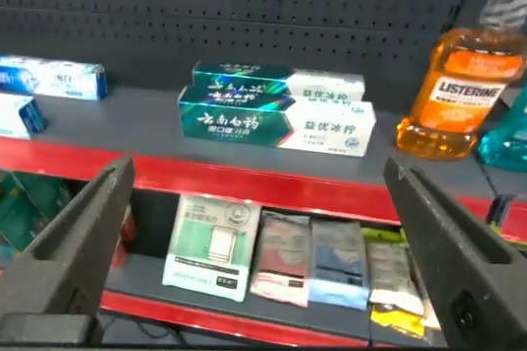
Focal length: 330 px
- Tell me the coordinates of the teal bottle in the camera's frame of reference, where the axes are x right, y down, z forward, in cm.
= 28.3, -2.7, 32.5
